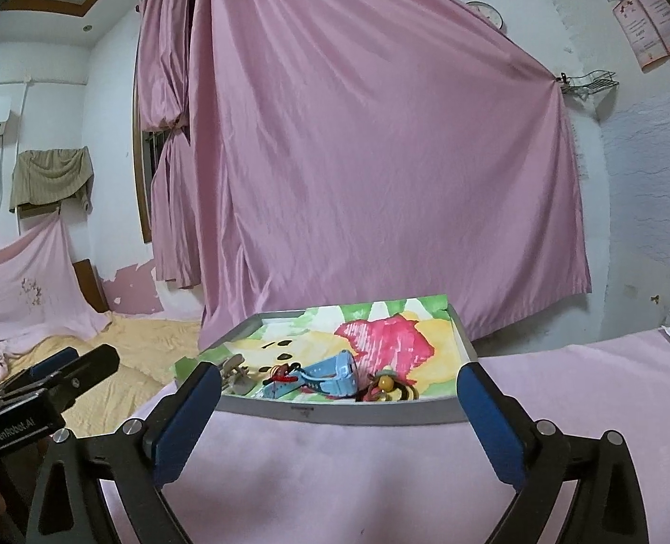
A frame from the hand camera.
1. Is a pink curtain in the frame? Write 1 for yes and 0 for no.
1
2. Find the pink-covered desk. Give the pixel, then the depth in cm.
(x=335, y=485), 18 cm
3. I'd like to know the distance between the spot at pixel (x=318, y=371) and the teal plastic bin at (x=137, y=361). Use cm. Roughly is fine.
no teal plastic bin in view
